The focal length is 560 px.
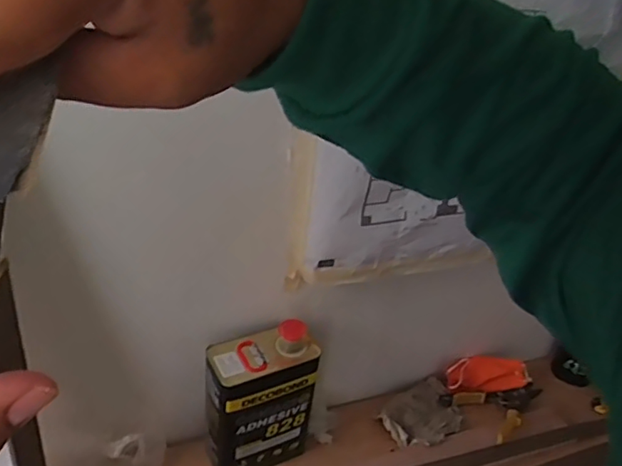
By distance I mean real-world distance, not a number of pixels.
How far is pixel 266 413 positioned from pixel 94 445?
27.0 centimetres

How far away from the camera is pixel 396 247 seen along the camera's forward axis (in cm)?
83.0

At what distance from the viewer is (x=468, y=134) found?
26.1 cm

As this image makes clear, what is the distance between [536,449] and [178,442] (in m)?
0.64

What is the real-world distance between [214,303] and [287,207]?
21.0 cm

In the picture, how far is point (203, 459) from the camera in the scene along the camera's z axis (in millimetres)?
945

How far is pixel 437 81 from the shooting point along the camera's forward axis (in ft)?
0.75

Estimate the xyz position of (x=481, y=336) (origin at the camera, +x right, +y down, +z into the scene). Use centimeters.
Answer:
(33.1, 20.1, 108.3)

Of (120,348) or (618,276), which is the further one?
(120,348)

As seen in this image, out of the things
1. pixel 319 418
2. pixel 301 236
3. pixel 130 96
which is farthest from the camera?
pixel 319 418

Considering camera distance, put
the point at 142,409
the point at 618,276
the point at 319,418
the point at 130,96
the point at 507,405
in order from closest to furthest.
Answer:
the point at 130,96, the point at 618,276, the point at 142,409, the point at 319,418, the point at 507,405

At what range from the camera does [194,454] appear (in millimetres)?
952

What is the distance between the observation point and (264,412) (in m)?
0.86

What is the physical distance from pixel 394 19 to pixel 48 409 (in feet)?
2.82

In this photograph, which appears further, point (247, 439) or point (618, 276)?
point (247, 439)

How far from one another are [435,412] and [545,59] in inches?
35.88

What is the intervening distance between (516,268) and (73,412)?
758 mm

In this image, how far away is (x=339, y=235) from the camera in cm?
80.7

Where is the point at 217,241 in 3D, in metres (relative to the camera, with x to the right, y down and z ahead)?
(-0.139, 0.012, 0.827)

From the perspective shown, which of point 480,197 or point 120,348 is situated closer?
point 480,197

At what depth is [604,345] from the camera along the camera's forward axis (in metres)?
0.31

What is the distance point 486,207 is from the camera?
0.32m

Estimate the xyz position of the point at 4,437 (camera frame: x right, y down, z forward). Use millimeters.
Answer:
(-99, 66, 181)
